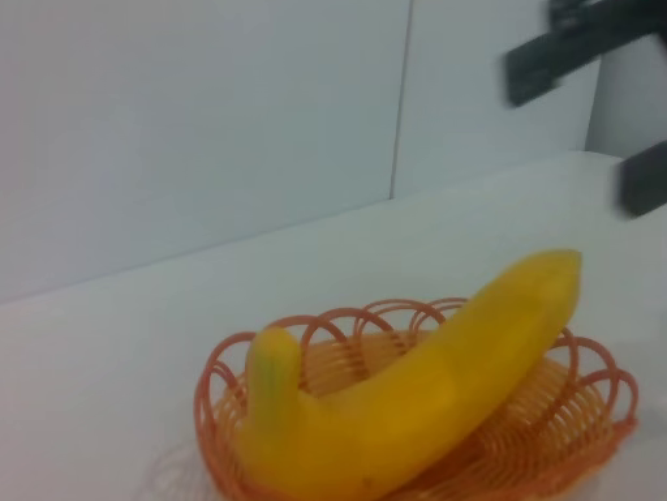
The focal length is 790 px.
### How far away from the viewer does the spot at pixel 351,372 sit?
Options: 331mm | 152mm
331mm

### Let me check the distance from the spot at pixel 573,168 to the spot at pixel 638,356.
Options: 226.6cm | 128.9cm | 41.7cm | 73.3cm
41.7cm

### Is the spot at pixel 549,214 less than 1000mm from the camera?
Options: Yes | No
Yes

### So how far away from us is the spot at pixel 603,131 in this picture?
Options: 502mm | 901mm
901mm

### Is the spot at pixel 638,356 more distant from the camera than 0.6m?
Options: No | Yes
No

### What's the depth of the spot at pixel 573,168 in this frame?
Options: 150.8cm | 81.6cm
81.6cm

